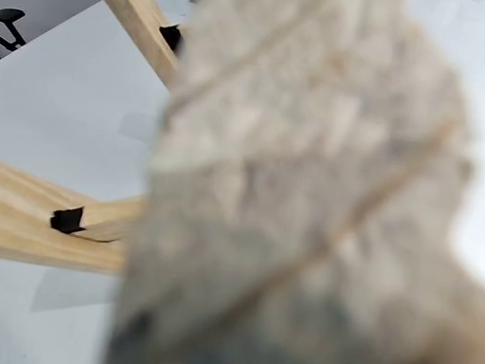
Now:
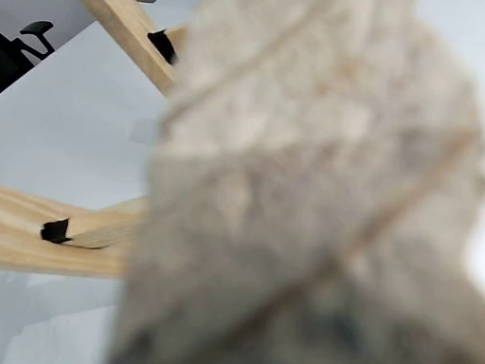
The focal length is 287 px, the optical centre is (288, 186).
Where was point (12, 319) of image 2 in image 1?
out of view
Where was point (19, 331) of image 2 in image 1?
out of view
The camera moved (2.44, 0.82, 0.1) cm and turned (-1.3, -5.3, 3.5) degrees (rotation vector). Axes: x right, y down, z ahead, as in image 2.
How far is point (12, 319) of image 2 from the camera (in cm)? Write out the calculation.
In image 1: out of view, so can't triangulate
Estimated depth ≈ 27.3 cm
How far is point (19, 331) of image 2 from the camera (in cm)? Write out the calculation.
In image 1: out of view, so can't triangulate
Estimated depth ≈ 26.6 cm
